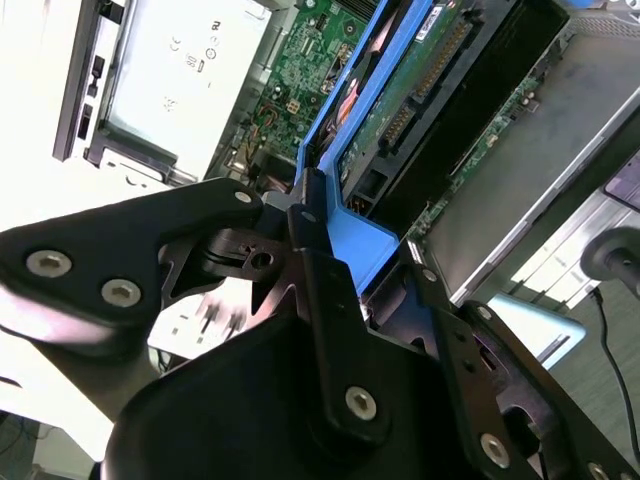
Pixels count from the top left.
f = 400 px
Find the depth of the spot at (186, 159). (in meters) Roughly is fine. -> 0.29 metres
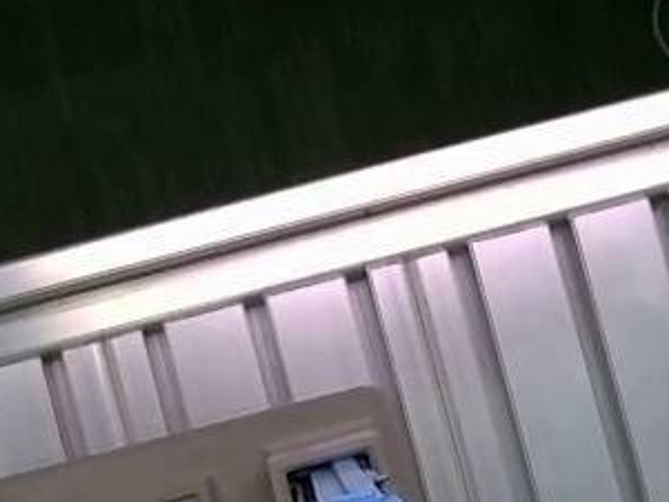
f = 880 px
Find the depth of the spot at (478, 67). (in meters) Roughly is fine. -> 1.17 metres
